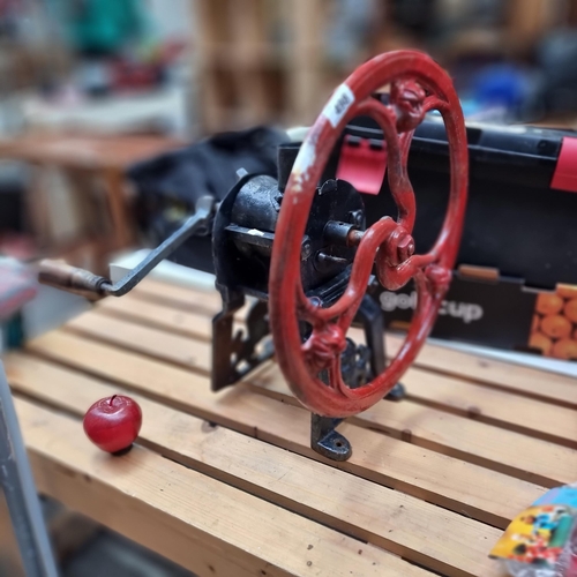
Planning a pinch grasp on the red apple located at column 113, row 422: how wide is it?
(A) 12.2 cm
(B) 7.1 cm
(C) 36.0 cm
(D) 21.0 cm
B
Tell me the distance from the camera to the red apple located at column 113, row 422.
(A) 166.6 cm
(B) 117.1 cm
B
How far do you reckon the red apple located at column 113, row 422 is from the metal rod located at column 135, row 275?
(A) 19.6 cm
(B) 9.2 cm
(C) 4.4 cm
A
